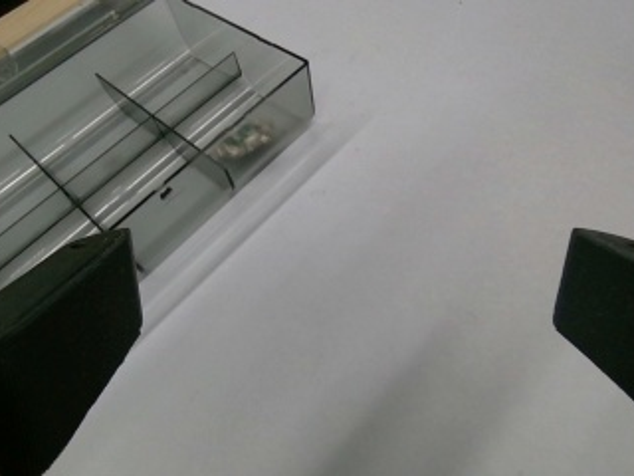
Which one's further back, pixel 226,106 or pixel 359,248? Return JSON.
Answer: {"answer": "pixel 226,106"}
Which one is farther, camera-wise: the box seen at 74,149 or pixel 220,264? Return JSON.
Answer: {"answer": "box seen at 74,149"}
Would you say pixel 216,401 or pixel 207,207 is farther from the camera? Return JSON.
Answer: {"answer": "pixel 207,207"}
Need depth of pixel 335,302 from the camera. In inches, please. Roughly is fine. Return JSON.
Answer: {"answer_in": 7}
